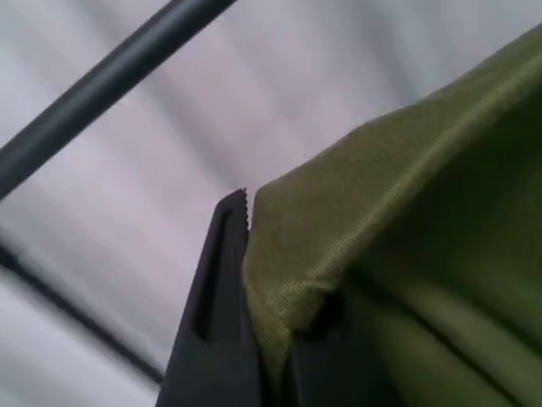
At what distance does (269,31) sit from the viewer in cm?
99.0

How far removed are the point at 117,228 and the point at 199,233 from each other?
0.220 meters

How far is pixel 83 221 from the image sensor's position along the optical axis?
102.4cm

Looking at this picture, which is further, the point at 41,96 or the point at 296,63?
the point at 296,63

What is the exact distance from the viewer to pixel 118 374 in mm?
1267

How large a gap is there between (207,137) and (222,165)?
0.290ft

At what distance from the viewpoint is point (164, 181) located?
41.55 inches

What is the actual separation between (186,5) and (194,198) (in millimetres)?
750

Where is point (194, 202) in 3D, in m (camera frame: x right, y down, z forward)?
(-0.204, -0.001, 1.113)

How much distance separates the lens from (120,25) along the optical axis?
2.826ft

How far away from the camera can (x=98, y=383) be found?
4.144 feet

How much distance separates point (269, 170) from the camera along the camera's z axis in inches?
45.32

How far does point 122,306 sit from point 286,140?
0.608 m

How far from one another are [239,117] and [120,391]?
0.938 meters

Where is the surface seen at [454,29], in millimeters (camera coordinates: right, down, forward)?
(453, -433, 1152)

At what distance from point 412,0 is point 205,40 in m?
0.489

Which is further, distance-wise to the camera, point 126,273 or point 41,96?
point 126,273

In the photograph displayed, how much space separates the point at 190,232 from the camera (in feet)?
3.764

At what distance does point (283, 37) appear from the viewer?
3.314 feet

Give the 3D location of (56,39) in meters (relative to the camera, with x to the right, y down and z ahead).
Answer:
(-0.432, -0.331, 0.823)
